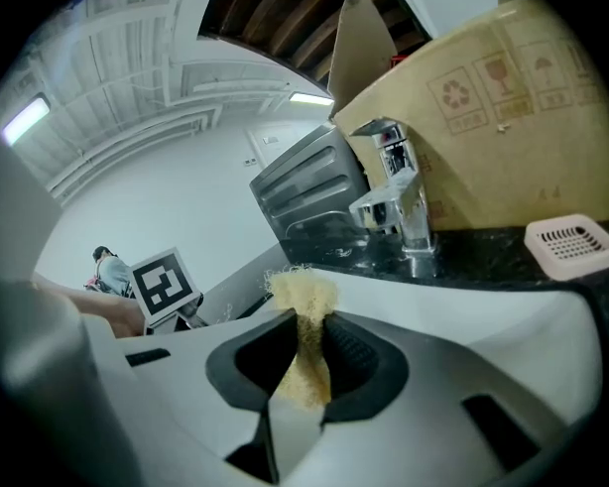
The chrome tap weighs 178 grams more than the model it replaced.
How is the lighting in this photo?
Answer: Bright indoor lighting with dark corners
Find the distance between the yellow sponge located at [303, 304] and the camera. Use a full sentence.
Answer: Measured from the camera, the yellow sponge located at [303, 304] is 0.10 m away.
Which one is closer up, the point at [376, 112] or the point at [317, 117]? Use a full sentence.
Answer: Looking at the point at [376, 112] and the point at [317, 117], what sits nearer the lens is the point at [376, 112].
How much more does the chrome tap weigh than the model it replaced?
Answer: 178 grams
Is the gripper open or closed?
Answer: The gripper is closed around a yellowish, fibrous sponge-like object.
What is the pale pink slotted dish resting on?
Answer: The pale pink slotted dish is on the black countertop.
